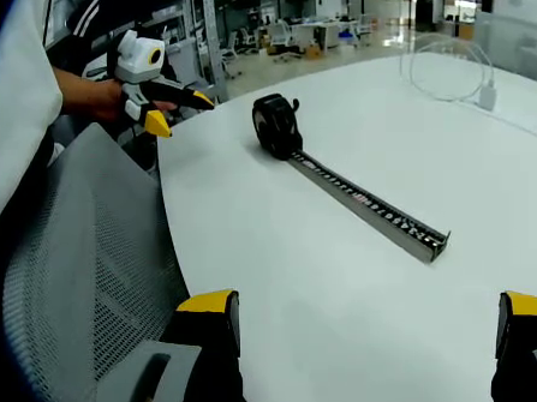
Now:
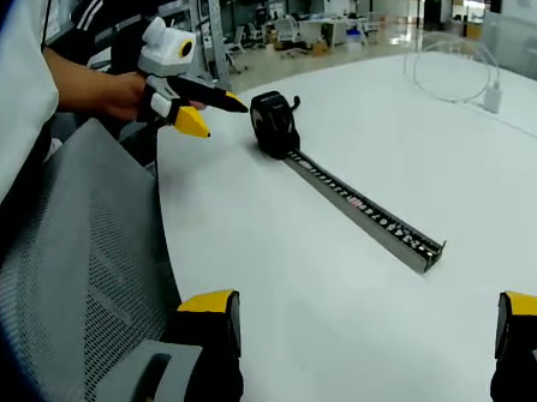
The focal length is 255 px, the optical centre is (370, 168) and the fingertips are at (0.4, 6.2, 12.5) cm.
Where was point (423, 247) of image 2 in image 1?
[428, 238]
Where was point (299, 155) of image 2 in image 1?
[302, 155]
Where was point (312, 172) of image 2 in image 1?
[317, 171]
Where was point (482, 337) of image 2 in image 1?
[482, 335]
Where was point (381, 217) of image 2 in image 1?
[386, 212]
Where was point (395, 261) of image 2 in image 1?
[401, 253]
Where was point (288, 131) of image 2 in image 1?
[291, 132]
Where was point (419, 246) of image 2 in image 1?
[425, 238]
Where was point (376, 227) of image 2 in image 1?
[383, 221]
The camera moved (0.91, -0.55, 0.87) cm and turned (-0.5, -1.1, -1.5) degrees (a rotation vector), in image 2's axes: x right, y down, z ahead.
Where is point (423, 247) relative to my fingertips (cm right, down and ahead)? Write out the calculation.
Same point in image 1: (428, 238)
Lens distortion: small
With the camera's turn undone = (428, 238) rotated by (0.5, 1.1, 1.5) degrees = (431, 237)
Disparity in y = 237 - 247 = -10 px
Pixels from centre = 237 - 168 = 69 px
Depth = (focal length * move down - pixels from centre * move ahead) / disparity = (255 * (-0.55) - 69 * 0.87) / (-10) = (-140.25 - 60.03) / (-10) = -200.28 / (-10) = 20.0 cm
Right of the camera: about 4.4 cm
Down from the camera: about 6.5 cm
From the fingertips = (right, down, depth) - fingertips = (4.4, 6.5, 20.0) - (0.4, 6.2, 12.5) = (4.0, 0.3, 7.5) cm
If I closed now, would that point be between the fingertips? no
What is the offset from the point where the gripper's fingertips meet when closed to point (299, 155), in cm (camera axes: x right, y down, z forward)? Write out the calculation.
Same point in image 1: (302, 155)
Lens distortion: small
With the camera's turn undone = (302, 155) rotated by (0.5, 1.1, 1.5) degrees = (308, 151)
Disparity in x = 308 - 299 = 9 px, too small to triangulate
Depth: about 33.4 cm
Right of the camera: about -9.5 cm
Down from the camera: about -1.8 cm
From the fingertips = (right, down, depth) - fingertips = (-9.5, -1.8, 33.4) - (0.4, 6.2, 12.5) = (-9.9, -8.0, 20.9) cm
If I closed now, would that point be between the fingertips? no
